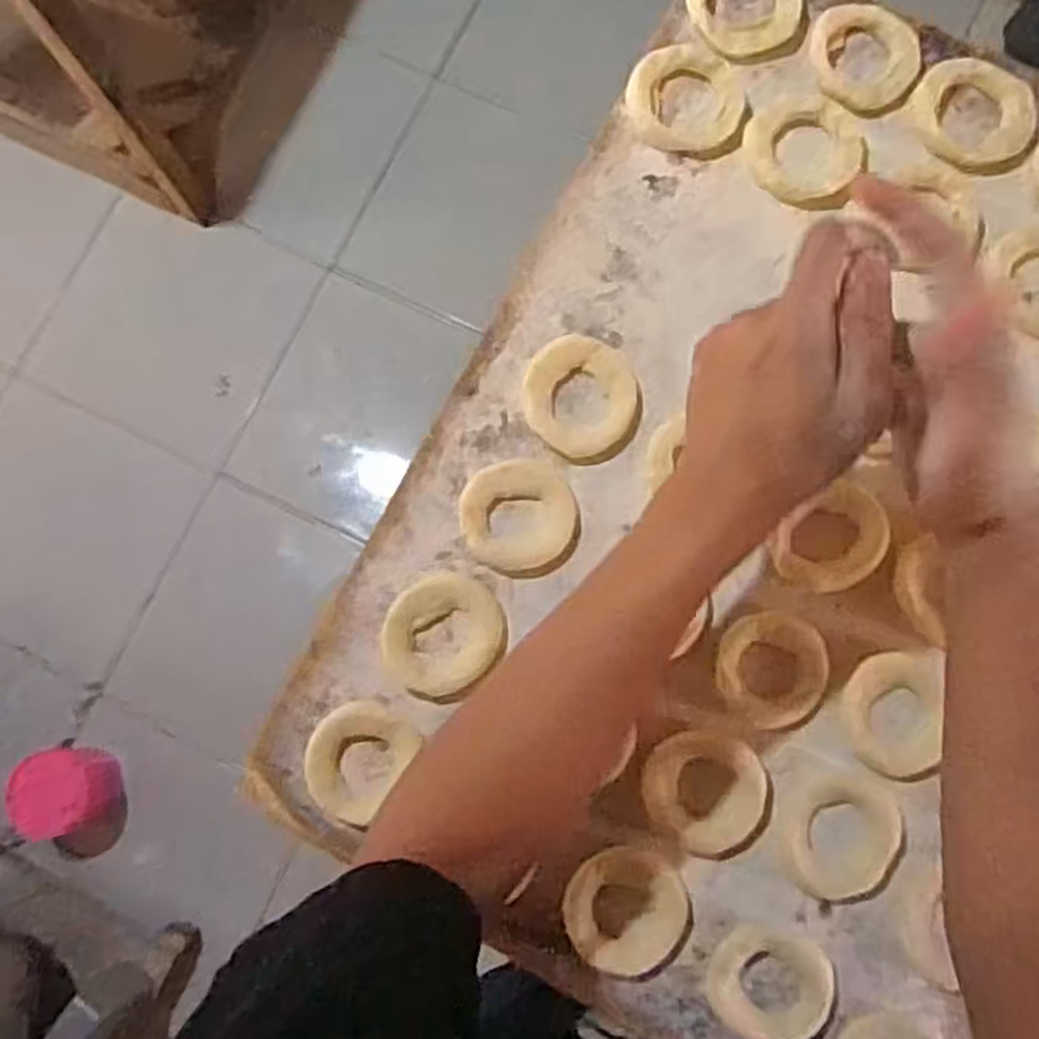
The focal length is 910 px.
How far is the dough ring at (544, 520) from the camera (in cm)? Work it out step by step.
Edge pixels: (458, 518), (580, 518)
Actual size ≈ 7.1 cm
Size in pixels = 580 - 458 = 122 px
Depth = focal length · actual size / size in pixels = 910 · 7.1 / 122 = 53.0 cm
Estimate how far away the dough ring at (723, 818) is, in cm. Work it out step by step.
Edge pixels: (641, 794), (772, 794)
Actual size ≈ 7.2 cm
Size in pixels = 772 - 641 = 131 px
Depth = focal length · actual size / size in pixels = 910 · 7.2 / 131 = 50.0 cm
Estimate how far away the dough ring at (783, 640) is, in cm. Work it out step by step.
Edge pixels: (773, 609), (773, 731)
Actual size ≈ 6.9 cm
Size in pixels = 731 - 609 = 122 px
Depth = focal length · actual size / size in pixels = 910 · 6.9 / 122 = 51.5 cm
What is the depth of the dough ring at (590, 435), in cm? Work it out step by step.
Edge pixels: (580, 334), (580, 464)
Actual size ≈ 7.6 cm
Size in pixels = 464 - 334 = 130 px
Depth = focal length · actual size / size in pixels = 910 · 7.6 / 130 = 53.2 cm
